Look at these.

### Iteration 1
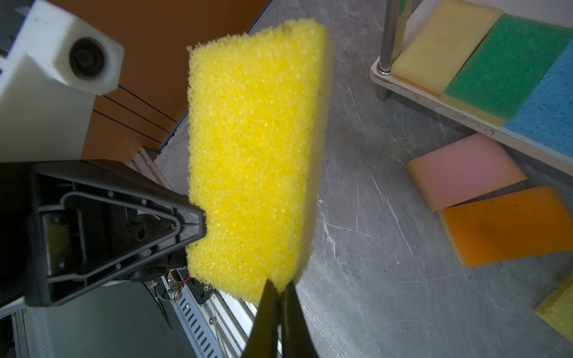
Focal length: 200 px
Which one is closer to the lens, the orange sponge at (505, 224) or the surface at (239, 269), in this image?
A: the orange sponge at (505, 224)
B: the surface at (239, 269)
B
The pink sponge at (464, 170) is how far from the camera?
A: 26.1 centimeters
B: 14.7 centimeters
A

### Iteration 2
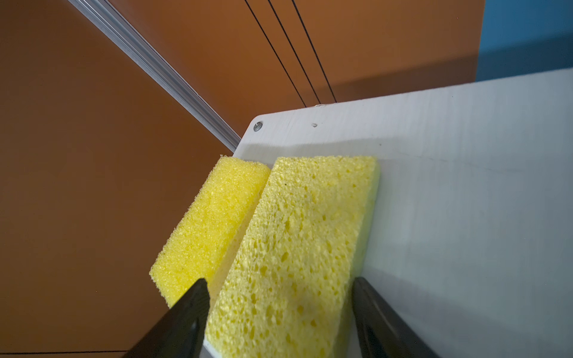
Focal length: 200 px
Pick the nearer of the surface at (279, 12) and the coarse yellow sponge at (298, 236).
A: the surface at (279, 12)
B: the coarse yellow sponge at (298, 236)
B
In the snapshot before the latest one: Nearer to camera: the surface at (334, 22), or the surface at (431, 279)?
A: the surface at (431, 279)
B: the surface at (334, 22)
A
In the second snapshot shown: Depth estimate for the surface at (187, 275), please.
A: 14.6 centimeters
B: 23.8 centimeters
A

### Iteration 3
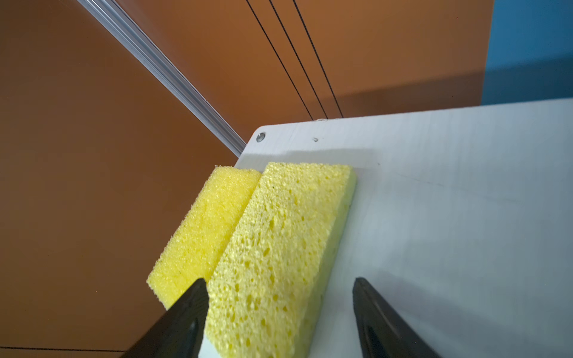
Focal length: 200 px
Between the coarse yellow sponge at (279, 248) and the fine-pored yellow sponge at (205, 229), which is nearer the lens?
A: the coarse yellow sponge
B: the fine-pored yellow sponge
A
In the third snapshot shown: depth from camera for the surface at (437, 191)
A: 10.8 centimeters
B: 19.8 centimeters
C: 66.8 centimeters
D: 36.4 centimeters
A
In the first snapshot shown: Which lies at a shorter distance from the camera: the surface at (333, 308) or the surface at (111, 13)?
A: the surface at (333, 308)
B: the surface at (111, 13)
A

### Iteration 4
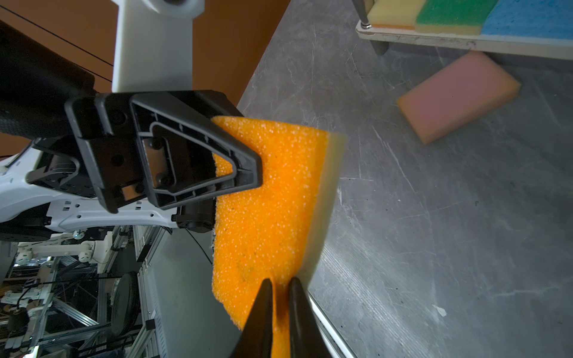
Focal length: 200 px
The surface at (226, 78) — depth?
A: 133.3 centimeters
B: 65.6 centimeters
B
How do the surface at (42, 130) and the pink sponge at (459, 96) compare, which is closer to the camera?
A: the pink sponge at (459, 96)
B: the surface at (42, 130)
B
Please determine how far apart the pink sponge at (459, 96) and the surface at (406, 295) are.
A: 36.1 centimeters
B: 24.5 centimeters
B
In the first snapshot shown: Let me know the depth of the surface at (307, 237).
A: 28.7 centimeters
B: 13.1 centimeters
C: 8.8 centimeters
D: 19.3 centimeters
C
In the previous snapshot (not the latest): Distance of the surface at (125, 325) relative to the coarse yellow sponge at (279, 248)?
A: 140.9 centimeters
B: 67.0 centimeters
B

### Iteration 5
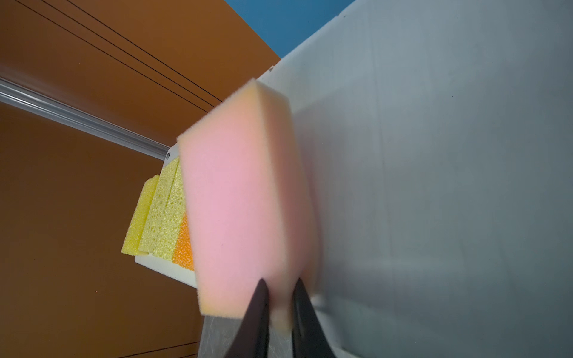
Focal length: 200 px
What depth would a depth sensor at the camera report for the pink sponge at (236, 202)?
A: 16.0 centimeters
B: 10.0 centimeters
B
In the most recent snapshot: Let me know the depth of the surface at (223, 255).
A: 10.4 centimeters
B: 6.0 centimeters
A
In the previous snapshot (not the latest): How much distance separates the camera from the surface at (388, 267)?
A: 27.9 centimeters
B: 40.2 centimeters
A
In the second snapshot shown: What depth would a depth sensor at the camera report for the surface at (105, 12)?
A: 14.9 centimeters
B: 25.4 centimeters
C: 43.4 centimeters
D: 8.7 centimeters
C
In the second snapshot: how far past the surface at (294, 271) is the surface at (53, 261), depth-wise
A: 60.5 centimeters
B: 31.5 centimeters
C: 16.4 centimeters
B
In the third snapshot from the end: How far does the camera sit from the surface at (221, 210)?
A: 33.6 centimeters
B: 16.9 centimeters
B
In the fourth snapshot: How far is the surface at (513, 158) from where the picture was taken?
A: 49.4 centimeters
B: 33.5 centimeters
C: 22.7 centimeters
C
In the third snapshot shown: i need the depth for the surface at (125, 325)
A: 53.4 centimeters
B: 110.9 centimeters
A
